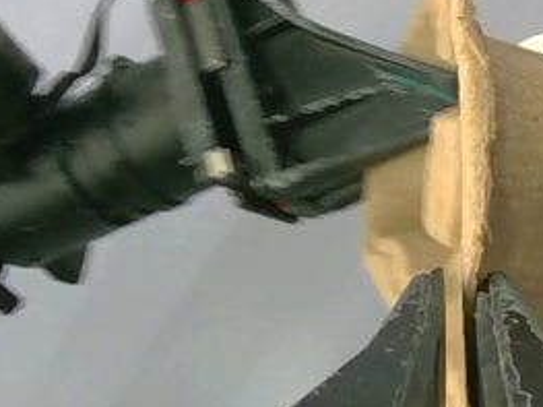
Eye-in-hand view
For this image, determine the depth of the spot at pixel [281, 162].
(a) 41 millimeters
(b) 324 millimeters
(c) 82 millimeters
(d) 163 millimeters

b

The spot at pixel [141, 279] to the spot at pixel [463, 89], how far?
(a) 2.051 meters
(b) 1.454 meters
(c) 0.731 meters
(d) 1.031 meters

c

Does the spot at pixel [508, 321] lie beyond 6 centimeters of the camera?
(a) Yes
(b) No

a

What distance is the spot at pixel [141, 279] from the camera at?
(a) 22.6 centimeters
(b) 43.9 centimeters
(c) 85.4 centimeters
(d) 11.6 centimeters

c

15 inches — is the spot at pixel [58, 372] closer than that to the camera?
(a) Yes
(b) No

b

